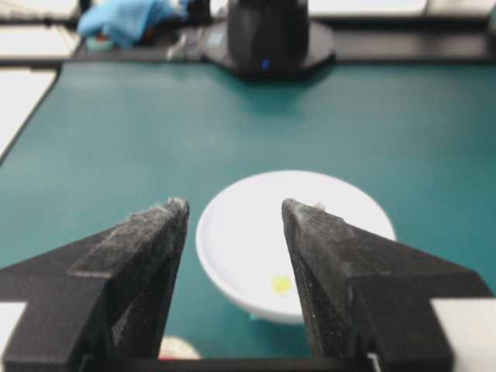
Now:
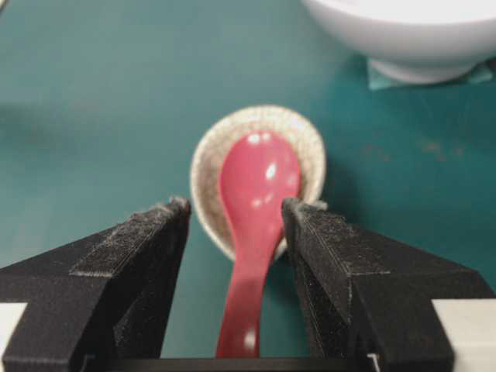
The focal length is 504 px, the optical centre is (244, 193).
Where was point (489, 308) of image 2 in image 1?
on the gripper
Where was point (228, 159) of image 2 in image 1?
out of view
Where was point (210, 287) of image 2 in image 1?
out of view
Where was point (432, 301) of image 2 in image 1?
on the gripper
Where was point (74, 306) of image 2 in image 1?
on the gripper
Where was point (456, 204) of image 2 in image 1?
out of view
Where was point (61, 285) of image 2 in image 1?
on the gripper
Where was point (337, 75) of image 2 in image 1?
[227, 305]
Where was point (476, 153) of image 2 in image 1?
out of view
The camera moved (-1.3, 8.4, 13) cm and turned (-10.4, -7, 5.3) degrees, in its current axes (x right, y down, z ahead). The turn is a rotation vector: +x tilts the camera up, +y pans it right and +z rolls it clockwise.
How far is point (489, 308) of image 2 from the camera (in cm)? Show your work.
Same point in image 1: it moves with the camera, so can't triangulate
Depth by eye ≈ 7.9 cm
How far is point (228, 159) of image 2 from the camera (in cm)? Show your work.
Same point in image 1: out of view, so can't triangulate
Depth by eye ≈ 23.8 cm
